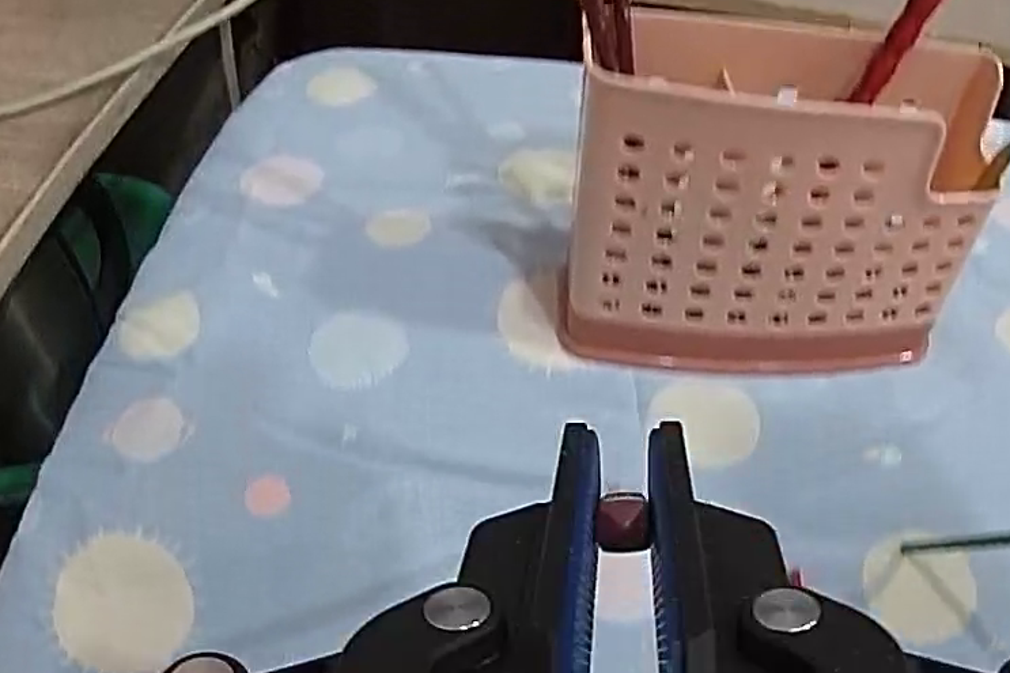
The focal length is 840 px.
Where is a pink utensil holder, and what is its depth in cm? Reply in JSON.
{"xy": [764, 230], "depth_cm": 33.6}
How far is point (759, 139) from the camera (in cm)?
30.6
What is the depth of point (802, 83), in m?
0.363
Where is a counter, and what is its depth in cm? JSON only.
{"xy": [110, 4], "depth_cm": 45.7}
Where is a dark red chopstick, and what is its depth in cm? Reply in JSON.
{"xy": [625, 524], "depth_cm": 11.5}
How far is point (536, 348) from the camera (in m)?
0.385
